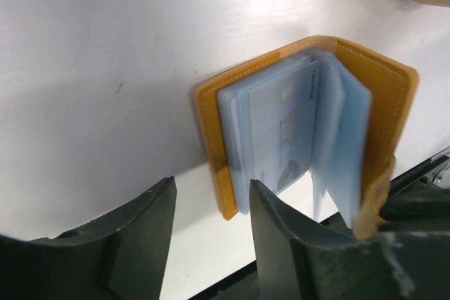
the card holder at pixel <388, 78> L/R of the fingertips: right
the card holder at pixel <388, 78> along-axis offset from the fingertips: 3.1 centimeters
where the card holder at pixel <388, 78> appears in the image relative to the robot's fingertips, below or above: above
